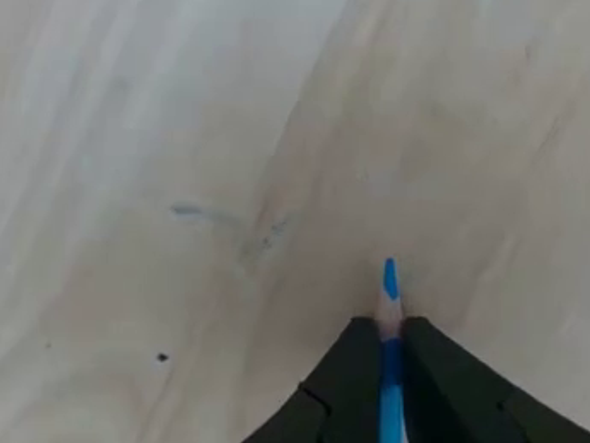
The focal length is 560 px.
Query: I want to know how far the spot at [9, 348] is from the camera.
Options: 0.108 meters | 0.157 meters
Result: 0.108 meters
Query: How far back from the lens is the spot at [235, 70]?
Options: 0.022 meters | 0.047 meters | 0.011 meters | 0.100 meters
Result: 0.100 meters
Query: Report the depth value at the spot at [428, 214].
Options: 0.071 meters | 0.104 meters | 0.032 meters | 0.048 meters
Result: 0.104 meters
